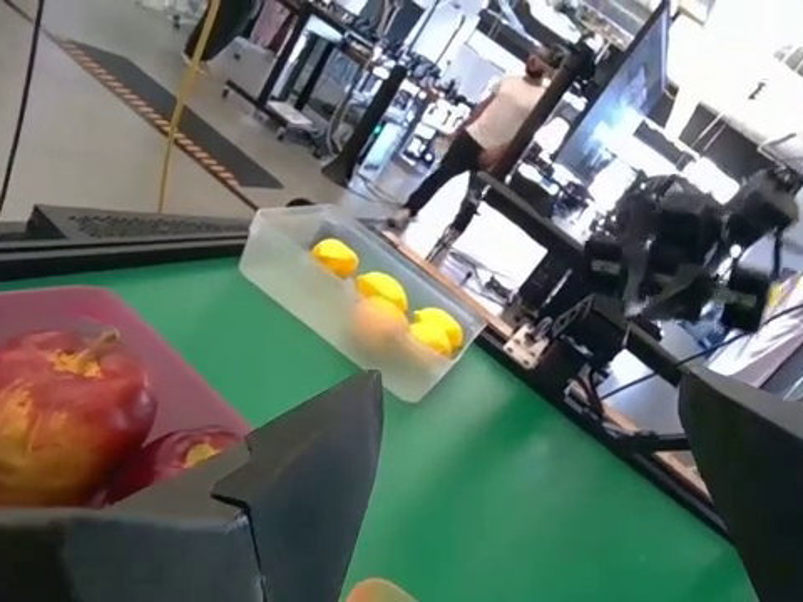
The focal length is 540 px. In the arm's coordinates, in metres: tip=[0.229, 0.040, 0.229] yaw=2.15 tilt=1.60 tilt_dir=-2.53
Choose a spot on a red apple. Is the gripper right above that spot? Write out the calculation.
Red apple: pixel (183, 448)
Going straight down, the gripper lands: below the picture
Error right in the picture ≈ -0.071 m
Error up in the picture ≈ 0.117 m
Picture right, in the arm's axes = (cos(yaw), sin(yaw)) = (cos(2.15), sin(2.15)) = (-0.547, 0.837)
Picture up, in the arm's axes = (-sin(yaw), cos(yaw)) = (-0.837, -0.547)
Move = error right * picture right + error up * picture up = -0.071 * (-0.547, 0.837) + 0.117 * (-0.837, -0.547) = (-0.059, -0.123) m
Target = tip + move = (0.229, 0.040) + (-0.059, -0.123) = (0.170, -0.083) m
Distance to move = sqrt((-0.059)^2 + (-0.123)^2) = 0.136 m
Lined up (within 0.02 m)? 0.136 >= 0.02, so no
